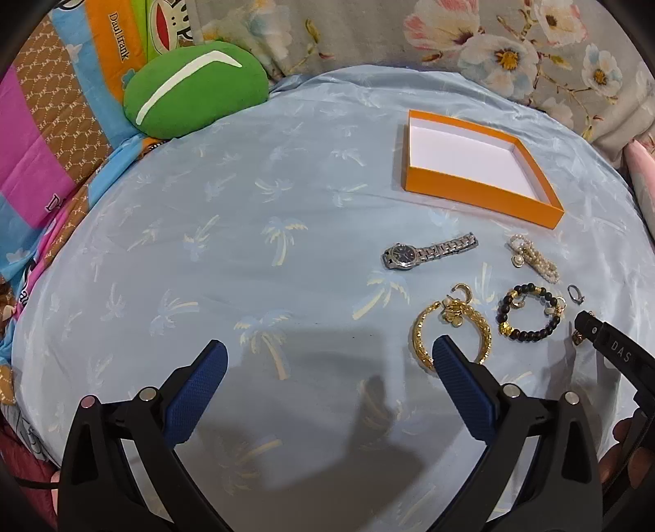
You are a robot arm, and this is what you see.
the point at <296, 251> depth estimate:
8 in
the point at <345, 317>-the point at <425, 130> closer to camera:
the point at <345, 317>
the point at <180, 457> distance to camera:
4 in
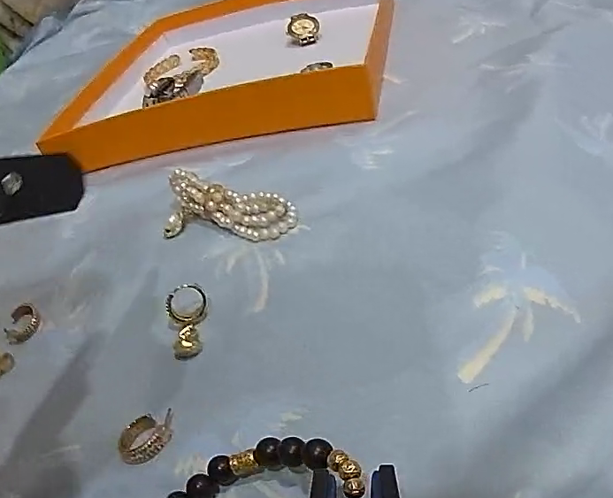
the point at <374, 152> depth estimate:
10 in
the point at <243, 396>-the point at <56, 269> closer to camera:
the point at <243, 396>
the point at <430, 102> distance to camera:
11 in
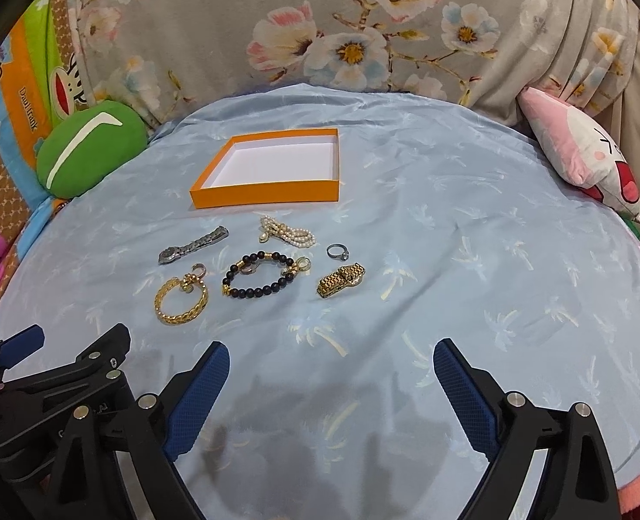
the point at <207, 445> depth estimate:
6 in
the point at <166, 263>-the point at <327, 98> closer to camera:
the point at <166, 263>
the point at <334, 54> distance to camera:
21 in
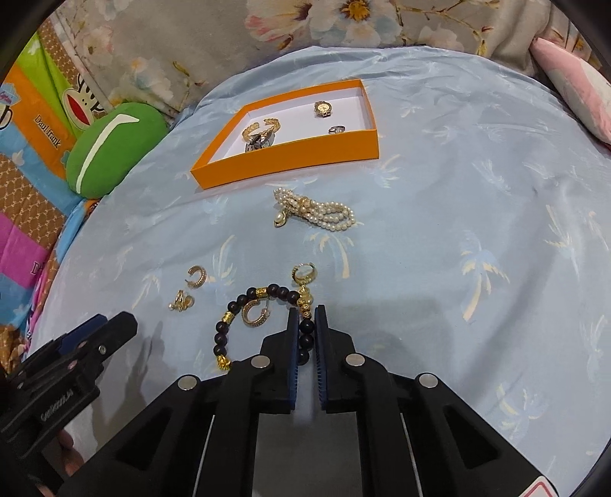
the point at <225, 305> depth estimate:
6 in
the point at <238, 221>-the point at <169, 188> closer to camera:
the point at <238, 221>
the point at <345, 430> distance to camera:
4 in
